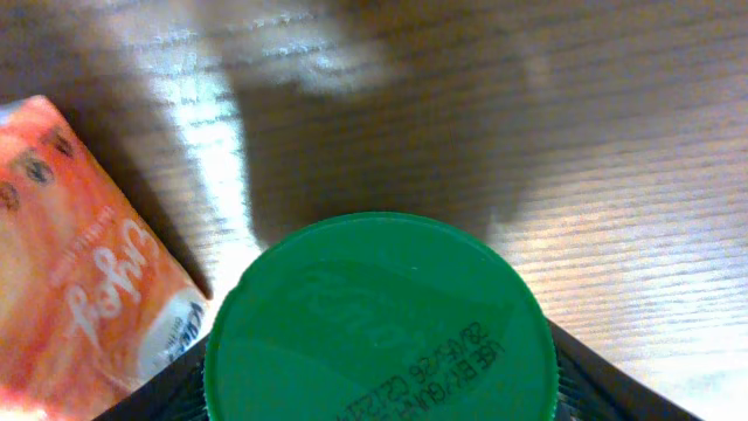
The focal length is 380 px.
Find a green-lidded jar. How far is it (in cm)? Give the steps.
Location: (395, 360)
Endpoints: (217, 316), (542, 316)
Apparent span = 542 − 217 = 325 px
Real span ≈ 5.8 cm
Depth = focal length × real span / apparent span = 380 × 5.8 / 325 = 6.8 cm
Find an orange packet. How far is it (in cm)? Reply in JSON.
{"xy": [102, 302], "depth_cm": 7.4}
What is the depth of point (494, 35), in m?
0.07
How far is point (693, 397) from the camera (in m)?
0.19
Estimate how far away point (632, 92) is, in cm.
8.2
